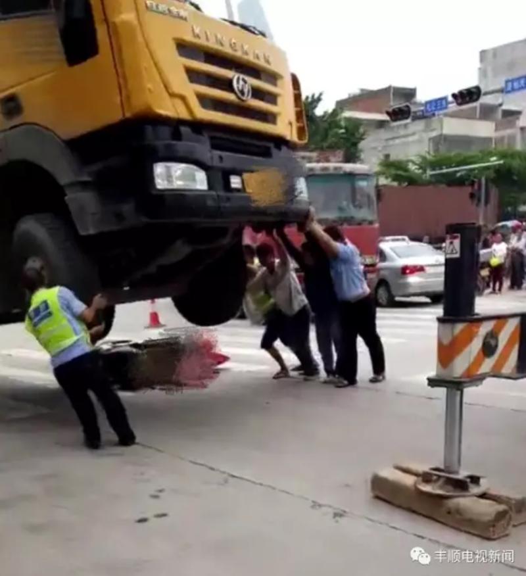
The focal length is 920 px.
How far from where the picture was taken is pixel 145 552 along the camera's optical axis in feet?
14.7

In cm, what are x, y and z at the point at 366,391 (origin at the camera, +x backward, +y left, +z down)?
(-864, -97, 97)

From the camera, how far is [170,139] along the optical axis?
249 inches

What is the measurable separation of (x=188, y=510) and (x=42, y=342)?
212 cm

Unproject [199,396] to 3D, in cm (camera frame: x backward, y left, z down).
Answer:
(-877, 60, 103)

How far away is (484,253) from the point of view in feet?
69.7

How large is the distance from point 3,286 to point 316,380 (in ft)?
11.2

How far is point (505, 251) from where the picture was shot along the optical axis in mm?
21625

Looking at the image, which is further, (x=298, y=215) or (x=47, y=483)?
(x=298, y=215)

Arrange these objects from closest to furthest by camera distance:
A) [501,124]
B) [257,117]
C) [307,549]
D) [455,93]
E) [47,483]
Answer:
[307,549], [47,483], [257,117], [455,93], [501,124]

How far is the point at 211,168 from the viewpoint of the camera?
6547 mm

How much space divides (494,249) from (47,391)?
1399 cm

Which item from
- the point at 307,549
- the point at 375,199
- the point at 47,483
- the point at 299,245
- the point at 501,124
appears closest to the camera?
the point at 307,549

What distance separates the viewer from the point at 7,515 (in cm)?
507

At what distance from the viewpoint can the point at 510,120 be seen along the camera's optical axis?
64.7m

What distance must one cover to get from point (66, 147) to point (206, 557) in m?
3.40

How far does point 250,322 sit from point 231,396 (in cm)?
779

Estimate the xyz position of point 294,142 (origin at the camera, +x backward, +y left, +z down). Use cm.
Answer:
(-755, -26, -119)

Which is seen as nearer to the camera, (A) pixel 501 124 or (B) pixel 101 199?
(B) pixel 101 199

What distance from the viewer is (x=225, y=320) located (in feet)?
28.4

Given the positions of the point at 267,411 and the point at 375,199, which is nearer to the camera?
the point at 267,411

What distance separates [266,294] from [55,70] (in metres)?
3.68

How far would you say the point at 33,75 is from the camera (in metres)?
6.73
